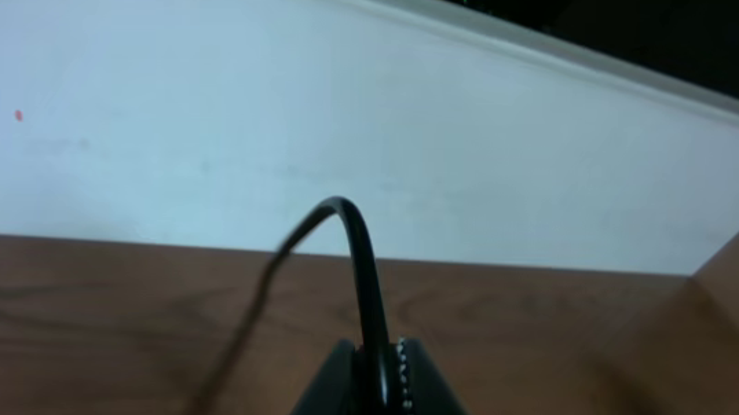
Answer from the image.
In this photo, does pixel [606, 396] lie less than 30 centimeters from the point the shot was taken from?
Nope
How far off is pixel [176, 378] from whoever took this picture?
About 46.8 centimeters
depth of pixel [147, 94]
About 45.9 centimeters
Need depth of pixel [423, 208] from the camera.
About 65.8 centimeters
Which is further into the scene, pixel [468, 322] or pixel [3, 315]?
Pixel [468, 322]
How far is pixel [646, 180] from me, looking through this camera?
About 74.4 centimeters
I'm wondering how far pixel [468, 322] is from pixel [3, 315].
About 56.7 centimeters
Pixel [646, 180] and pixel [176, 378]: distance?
About 75.8 centimeters
